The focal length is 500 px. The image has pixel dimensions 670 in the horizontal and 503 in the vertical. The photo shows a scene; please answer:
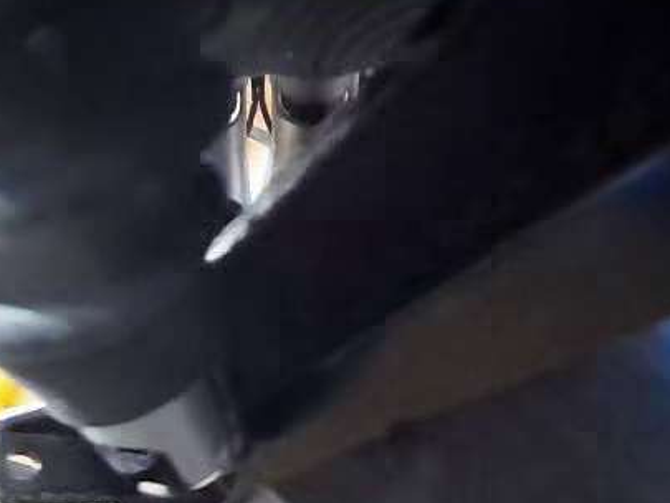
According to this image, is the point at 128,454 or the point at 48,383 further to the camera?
the point at 128,454

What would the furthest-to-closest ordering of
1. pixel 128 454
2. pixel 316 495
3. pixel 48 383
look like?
pixel 316 495, pixel 128 454, pixel 48 383

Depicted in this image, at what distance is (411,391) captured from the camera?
0.097 metres

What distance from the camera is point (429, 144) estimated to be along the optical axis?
0.257 ft

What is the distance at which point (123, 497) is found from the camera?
0.335 ft

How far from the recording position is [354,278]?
0.091m

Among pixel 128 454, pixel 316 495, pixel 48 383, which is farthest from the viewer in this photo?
pixel 316 495

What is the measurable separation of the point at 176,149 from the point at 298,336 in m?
0.052

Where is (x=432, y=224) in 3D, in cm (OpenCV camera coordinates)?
(1.6, -0.4, 8.7)

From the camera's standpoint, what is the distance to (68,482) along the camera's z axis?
9.8cm

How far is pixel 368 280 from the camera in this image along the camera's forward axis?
91 mm

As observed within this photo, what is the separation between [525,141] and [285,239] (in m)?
0.038

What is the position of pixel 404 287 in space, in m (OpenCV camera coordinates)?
(0.012, 0.007, 0.093)

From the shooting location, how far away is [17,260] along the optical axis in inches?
1.92

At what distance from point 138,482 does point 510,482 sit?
0.071 metres

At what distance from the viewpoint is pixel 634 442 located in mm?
72

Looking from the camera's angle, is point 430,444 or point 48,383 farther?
point 430,444

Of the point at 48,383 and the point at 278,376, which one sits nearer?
the point at 48,383

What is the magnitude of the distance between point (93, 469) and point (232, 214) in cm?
7.3

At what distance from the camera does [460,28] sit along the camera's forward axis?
0.068 meters

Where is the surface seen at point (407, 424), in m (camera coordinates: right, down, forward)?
(0.014, 0.034, 0.097)

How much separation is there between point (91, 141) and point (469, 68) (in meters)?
0.049

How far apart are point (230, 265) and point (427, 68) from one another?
0.135ft
